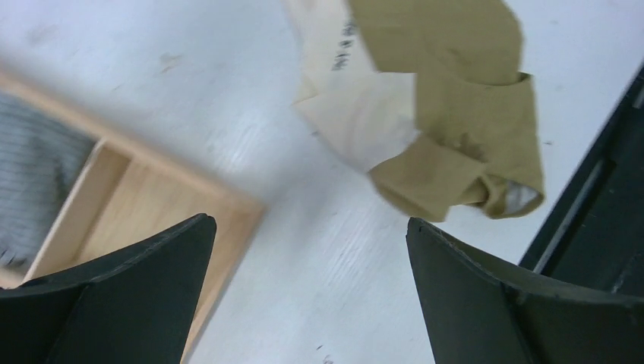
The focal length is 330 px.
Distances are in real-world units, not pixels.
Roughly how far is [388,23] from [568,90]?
6.98 inches

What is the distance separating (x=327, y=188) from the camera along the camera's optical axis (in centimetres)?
27.8

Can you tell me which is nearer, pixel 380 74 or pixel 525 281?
pixel 525 281

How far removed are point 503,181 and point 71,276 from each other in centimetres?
30.0

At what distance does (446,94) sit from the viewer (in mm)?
280

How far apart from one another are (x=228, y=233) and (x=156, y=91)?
0.127m

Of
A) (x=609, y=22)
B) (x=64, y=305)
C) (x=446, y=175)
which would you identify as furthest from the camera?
(x=609, y=22)

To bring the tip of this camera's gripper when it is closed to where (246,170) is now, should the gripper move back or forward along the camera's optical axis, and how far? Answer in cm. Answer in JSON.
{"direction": "forward", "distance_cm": 12.1}

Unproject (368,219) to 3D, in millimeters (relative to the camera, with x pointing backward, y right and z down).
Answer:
(-284, 42, 29)

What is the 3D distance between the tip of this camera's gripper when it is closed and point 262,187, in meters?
0.131

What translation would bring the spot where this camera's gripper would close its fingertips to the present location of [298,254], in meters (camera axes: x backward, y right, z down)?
(-0.131, -0.014, 0.041)

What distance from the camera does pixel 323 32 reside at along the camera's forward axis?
0.879 feet

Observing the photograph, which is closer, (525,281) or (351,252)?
(525,281)

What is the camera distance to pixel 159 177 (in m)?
0.260

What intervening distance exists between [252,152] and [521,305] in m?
0.232

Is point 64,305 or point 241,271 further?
point 241,271

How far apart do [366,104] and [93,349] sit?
24.6 cm

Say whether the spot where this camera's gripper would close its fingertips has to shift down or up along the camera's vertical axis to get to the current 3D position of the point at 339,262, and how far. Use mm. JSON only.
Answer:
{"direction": "down", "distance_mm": 49}

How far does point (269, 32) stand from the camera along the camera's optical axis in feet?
0.866

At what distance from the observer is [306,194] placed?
0.277 meters

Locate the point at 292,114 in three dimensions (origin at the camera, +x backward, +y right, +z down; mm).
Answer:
(-271, -23, -59)

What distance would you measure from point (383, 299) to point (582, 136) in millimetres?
237

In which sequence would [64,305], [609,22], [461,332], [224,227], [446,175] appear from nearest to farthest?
1. [64,305]
2. [461,332]
3. [446,175]
4. [224,227]
5. [609,22]

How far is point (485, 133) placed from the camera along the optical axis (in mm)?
280

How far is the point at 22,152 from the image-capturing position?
0.209 metres

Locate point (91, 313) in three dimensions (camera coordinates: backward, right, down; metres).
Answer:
(-0.071, -0.050, 0.028)

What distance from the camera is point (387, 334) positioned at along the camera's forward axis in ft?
0.964
